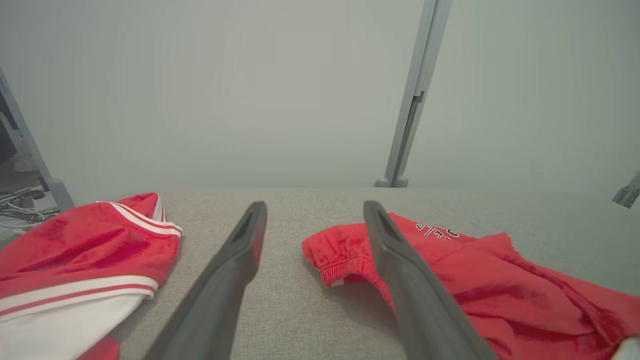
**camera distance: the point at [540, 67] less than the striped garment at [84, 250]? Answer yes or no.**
No.

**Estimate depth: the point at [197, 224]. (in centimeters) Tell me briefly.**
The point at [197, 224] appears at a camera distance of 33 cm.

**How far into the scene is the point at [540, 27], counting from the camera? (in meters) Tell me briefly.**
The point at [540, 27] lies at roughly 0.60 m from the camera.

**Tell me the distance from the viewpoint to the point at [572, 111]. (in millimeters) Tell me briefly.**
The point at [572, 111] sits 725 mm from the camera.

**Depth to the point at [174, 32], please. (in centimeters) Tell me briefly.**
The point at [174, 32] has a depth from the camera of 52 cm.

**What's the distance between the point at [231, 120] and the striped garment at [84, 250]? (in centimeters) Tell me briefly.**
Between the point at [231, 120] and the striped garment at [84, 250], the distance is 48 cm.

